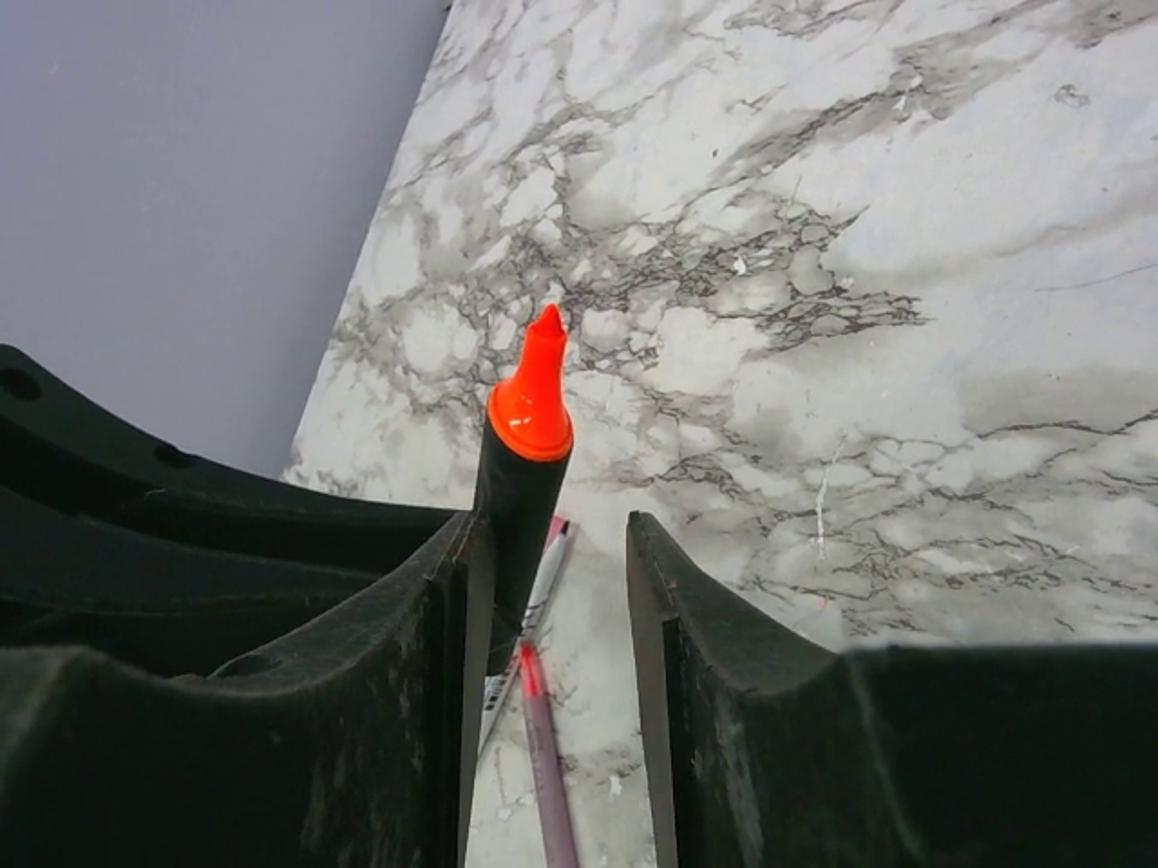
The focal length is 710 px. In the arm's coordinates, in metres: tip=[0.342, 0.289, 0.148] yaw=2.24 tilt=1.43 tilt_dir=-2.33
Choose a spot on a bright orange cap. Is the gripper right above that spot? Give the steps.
Bright orange cap: pixel (525, 407)
Going straight down, the gripper lands at: (556, 531)
Gap right in the image: about 0.011 m (measured parallel to the ground, though from here the point appears left of the landing spot)
Gap up in the image: about 0.018 m
Image right, in the arm's axes = (cos(yaw), sin(yaw)) = (cos(2.24), sin(2.24)) = (-0.620, 0.784)
Image up, in the arm's axes = (-sin(yaw), cos(yaw)) = (-0.784, -0.620)
Move = gap right * image right + gap up * image up = 0.011 * (-0.620, 0.784) + 0.018 * (-0.784, -0.620) = (-0.021, -0.003) m
New position = tip + move = (0.342, 0.289) + (-0.021, -0.003) = (0.321, 0.286) m
Length of the move = sqrt((-0.021)^2 + (-0.003)^2) = 0.021 m
Lined up (within 0.02 m)? 0.021 >= 0.02, so no
